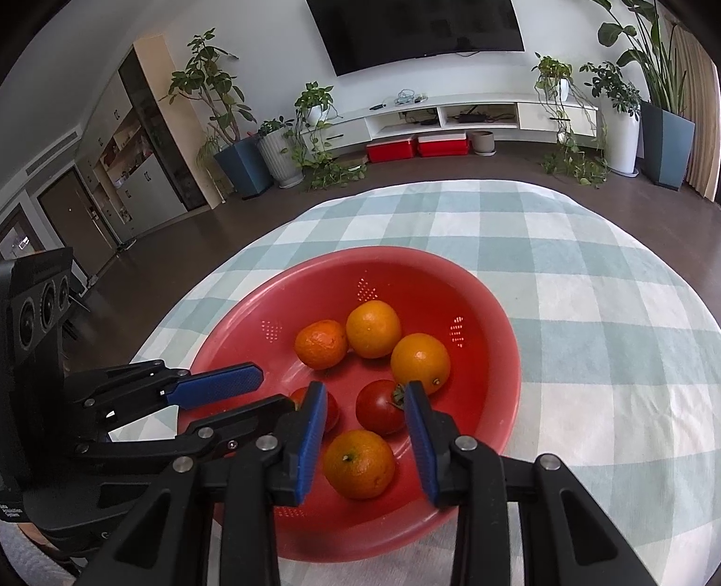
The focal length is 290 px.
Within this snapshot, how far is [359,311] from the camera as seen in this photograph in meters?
0.192

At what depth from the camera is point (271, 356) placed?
8.26 inches

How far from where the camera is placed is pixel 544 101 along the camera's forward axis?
113.5 centimetres

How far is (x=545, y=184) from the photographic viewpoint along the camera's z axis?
123.9cm

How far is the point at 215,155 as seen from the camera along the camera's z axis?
2.121 metres

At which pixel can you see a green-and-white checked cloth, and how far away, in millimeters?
(597, 319), 162 millimeters

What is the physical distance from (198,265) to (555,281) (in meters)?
2.047

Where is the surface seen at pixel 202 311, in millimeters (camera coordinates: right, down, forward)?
(-195, 19, 316)

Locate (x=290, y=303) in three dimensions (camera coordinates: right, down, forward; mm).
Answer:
(-53, 7, 215)

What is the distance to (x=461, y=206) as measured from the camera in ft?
1.065

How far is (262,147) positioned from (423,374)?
2386 millimetres

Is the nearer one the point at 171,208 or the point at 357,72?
the point at 357,72

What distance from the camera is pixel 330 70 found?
5.527ft

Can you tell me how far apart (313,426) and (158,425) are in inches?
9.11

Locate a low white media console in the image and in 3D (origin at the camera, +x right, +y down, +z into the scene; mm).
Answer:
(457,116), at (655, -1237, 1635)

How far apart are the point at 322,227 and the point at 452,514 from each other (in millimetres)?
358

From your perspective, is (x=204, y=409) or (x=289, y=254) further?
(x=289, y=254)

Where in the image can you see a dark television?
(415, 28)

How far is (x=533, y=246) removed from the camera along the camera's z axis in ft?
0.784
